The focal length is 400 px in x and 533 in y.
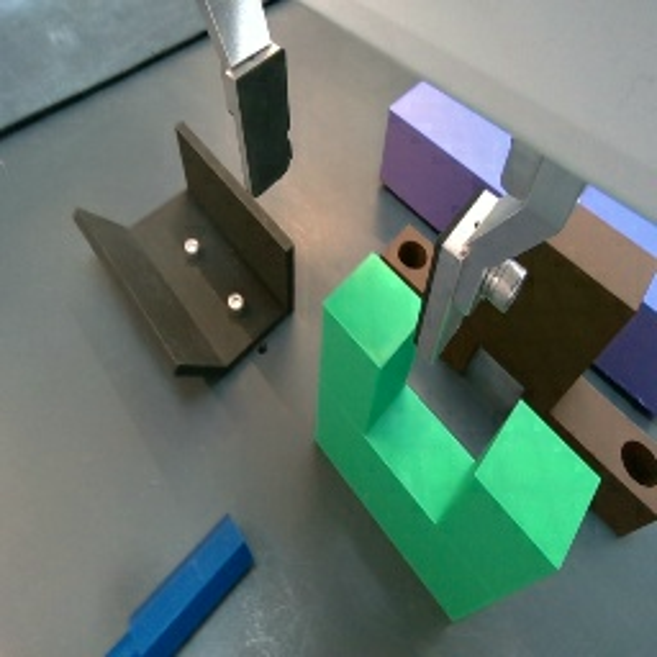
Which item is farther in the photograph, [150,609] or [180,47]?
[180,47]

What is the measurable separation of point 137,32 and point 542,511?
1.457 ft

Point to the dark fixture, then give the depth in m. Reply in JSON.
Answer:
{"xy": [193, 257], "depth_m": 0.282}

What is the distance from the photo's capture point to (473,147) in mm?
275

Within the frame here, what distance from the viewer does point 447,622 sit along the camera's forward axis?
197 mm

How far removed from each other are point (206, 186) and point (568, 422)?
25.0 cm

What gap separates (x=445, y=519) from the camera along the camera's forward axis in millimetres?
156

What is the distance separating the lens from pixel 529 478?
0.127 meters

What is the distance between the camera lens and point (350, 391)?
0.558 feet

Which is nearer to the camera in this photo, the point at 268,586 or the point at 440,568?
the point at 440,568

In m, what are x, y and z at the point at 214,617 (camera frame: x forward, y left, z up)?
(0.194, 0.052, -0.106)

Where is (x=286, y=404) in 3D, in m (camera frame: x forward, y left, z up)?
(0.244, 0.021, -0.035)

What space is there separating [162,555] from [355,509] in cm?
10.2

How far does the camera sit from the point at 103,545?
0.673 ft

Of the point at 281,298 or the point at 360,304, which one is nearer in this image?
the point at 360,304

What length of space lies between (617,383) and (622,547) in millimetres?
82

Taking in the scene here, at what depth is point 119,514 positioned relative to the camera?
0.212 m

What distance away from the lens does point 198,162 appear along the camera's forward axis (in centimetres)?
27.1
